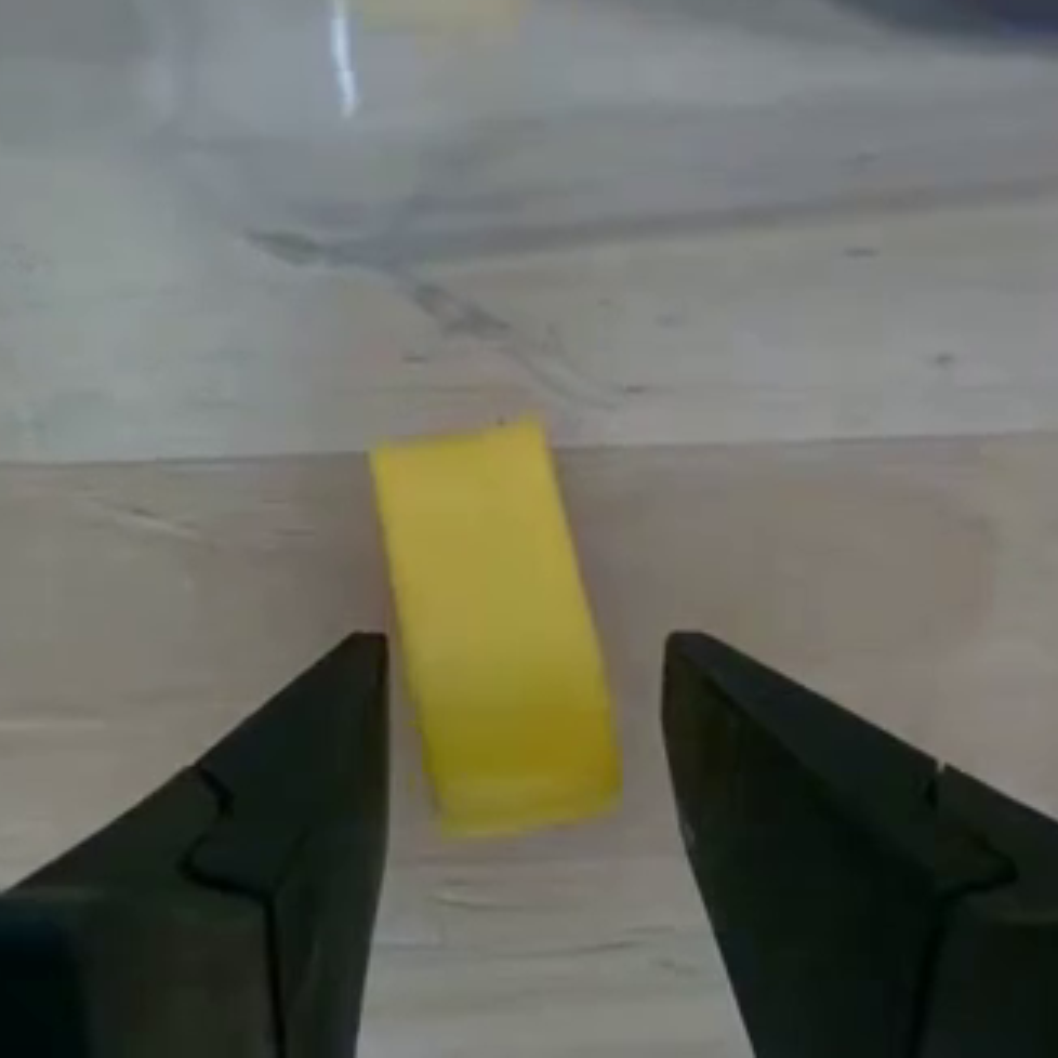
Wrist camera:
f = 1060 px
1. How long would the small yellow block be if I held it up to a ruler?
3.7 centimetres
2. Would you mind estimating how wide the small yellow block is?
1.8 centimetres
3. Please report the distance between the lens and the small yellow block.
9.9 centimetres
